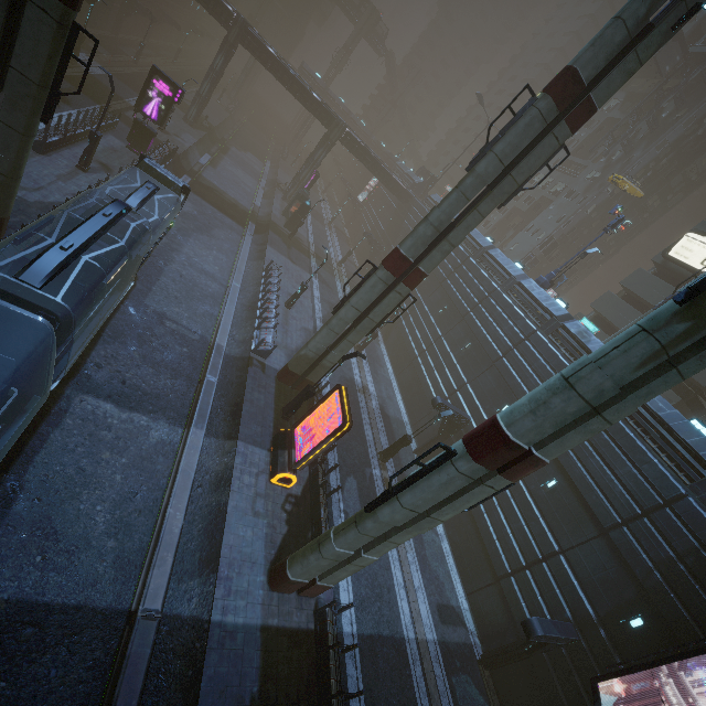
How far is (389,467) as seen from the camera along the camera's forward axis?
22984mm

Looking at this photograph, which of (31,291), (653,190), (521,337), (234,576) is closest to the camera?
(31,291)

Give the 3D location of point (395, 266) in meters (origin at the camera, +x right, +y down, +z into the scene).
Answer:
(2.05, -4.18, 17.05)

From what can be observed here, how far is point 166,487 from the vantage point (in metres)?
13.6

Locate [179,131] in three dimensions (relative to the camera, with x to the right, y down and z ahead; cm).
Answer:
(-1835, -2336, 3728)

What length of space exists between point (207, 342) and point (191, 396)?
4.36 m

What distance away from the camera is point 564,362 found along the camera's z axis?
2152 cm

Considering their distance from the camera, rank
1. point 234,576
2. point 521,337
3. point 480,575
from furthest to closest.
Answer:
point 521,337 > point 480,575 > point 234,576

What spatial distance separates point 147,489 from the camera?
13.1 m

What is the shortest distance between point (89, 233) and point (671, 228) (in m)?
91.0

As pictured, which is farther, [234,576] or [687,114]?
[687,114]

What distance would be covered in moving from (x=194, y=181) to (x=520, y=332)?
32.6 meters

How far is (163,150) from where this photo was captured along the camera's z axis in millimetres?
29859

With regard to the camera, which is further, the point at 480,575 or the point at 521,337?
the point at 521,337

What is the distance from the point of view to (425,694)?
14.1 m

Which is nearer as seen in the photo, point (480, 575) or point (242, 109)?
point (480, 575)

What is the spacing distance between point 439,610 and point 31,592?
654 inches

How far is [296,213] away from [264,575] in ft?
117

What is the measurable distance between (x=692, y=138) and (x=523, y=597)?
182 ft

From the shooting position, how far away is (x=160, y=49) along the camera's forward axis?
5641cm

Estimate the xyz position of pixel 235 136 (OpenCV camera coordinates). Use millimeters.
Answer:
(-19012, -35078, 57125)

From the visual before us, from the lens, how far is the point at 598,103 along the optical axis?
13797mm

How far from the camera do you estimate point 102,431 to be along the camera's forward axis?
43.8 ft
